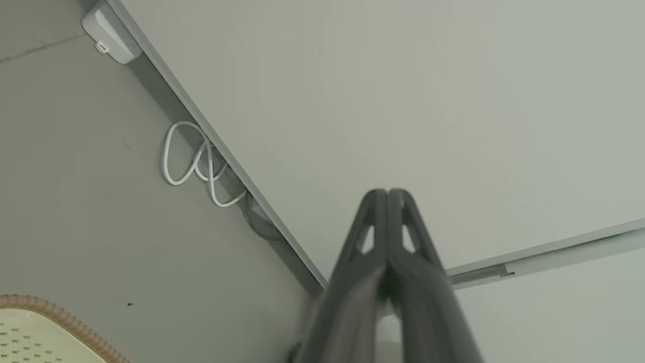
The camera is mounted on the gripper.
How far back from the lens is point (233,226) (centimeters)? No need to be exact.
88 cm.

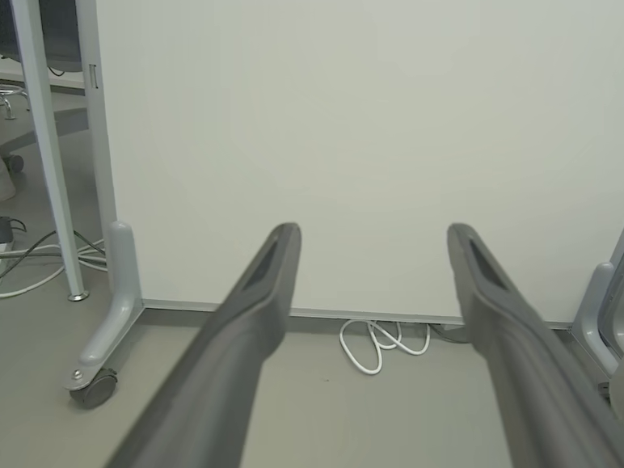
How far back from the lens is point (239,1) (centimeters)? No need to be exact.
58 cm.

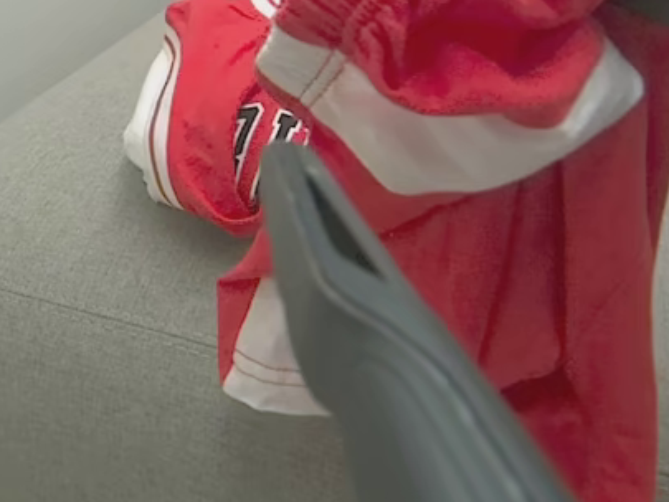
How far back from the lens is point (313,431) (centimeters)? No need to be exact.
38 cm.

